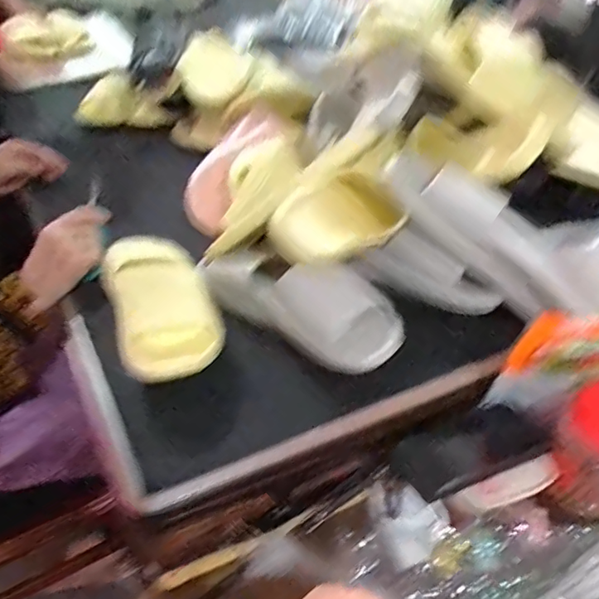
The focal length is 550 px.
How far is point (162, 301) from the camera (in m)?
0.617
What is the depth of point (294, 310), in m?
0.605
